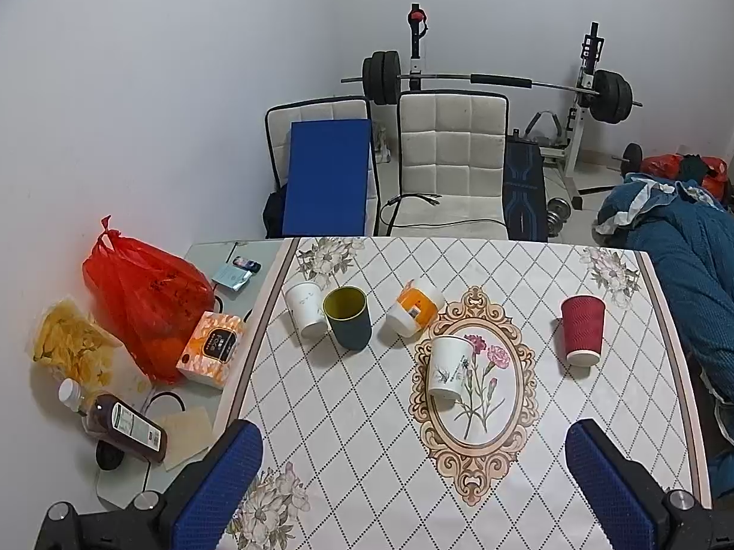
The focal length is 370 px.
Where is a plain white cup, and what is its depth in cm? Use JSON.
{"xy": [306, 310], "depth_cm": 65.4}
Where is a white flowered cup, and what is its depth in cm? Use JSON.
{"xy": [447, 366], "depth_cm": 57.1}
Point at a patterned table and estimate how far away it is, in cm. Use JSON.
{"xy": [351, 476], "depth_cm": 52.1}
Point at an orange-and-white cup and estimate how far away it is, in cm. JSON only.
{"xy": [414, 310], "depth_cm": 63.7}
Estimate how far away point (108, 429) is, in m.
0.404
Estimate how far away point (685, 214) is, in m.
1.397
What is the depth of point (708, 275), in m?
1.208
